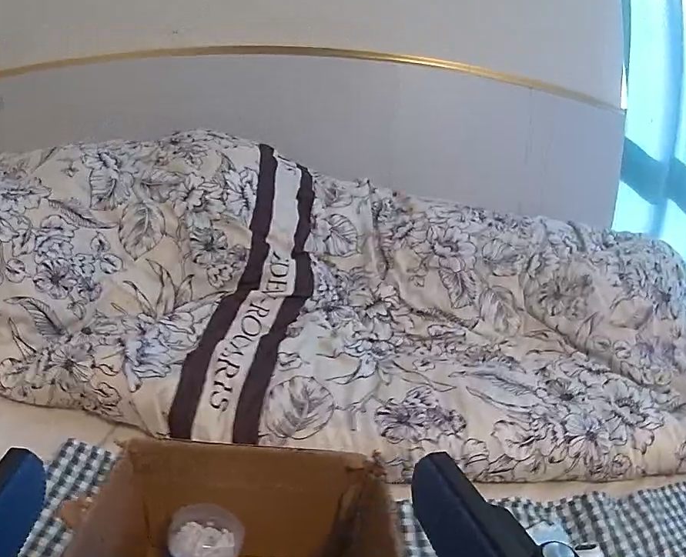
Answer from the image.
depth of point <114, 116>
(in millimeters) ~1200 millimeters
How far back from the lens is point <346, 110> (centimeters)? ~121.3 centimeters
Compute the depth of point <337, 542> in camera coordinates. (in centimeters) ~41.5 centimeters
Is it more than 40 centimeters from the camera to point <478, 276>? Yes
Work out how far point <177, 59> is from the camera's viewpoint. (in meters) ~1.162 meters
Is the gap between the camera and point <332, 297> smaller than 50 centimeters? No
